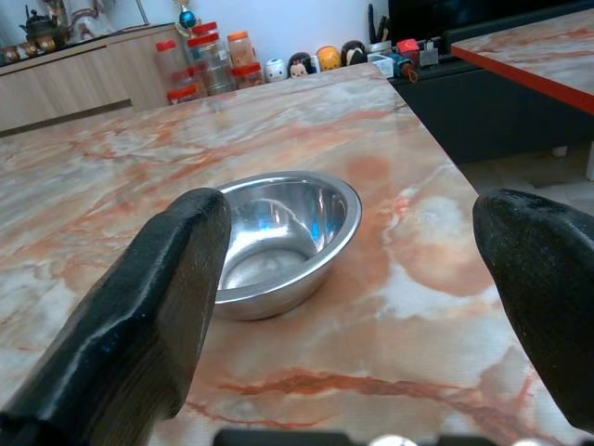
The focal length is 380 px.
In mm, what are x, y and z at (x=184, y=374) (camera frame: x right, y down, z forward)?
(-21, 30, 71)

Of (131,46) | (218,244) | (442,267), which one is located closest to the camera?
(218,244)

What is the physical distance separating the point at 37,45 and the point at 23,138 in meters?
0.425

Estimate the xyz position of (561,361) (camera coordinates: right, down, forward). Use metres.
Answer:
(0.051, 0.027, 0.070)

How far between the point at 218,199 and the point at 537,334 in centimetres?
7.7

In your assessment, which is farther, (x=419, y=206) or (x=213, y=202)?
(x=419, y=206)

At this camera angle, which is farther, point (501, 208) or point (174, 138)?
point (174, 138)

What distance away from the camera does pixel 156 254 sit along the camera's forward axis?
0.210 feet

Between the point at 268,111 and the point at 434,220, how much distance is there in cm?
41.7

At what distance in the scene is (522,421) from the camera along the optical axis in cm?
12.8

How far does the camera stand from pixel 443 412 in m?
0.137

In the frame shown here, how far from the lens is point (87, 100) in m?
1.123

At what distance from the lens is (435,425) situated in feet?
0.439

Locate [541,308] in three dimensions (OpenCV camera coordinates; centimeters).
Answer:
(5.0, 1.8, 7.3)

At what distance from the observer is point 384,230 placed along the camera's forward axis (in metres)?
0.243

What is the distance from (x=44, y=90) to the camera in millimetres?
1111

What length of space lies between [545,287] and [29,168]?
2.457ft

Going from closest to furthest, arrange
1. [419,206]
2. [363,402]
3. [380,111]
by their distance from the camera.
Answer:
[363,402]
[419,206]
[380,111]

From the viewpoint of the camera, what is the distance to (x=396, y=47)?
1.325m

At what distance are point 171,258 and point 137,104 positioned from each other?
1.228m

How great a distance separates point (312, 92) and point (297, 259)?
0.480 meters

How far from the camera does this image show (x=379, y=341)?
0.559ft

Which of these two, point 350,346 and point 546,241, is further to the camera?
point 350,346
